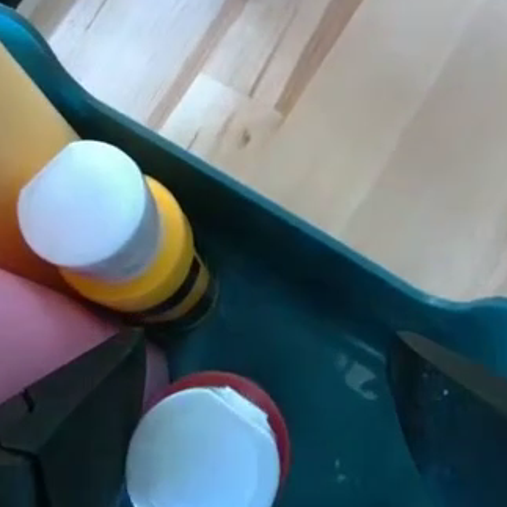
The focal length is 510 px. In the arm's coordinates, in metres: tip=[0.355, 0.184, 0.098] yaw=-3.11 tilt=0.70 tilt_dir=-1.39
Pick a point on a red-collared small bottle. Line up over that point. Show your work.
Red-collared small bottle: pixel (206, 462)
Spot straight below the gripper: (279, 399)
Offset right in the picture ≈ -0.011 m
Offset up in the picture ≈ -0.020 m
Picture right, in the arm's axes = (cos(yaw), sin(yaw)) = (cos(-3.11), sin(-3.11)) = (-1.000, -0.032)
Picture up, in the arm's axes = (-sin(yaw), cos(yaw)) = (0.032, -1.000)
Move = offset right × picture right + offset up × picture up = -0.011 × (-1.000, -0.032) + (-0.020) × (0.032, -1.000) = (0.010, 0.020) m
New position = tip + move = (0.355, 0.184) + (0.010, 0.020) = (0.365, 0.204) m
Length of the move = √(0.010² + 0.020²) = 0.022 m
Lined up to begin with (within 0.02 m)? 0.022 ≥ 0.02, so no
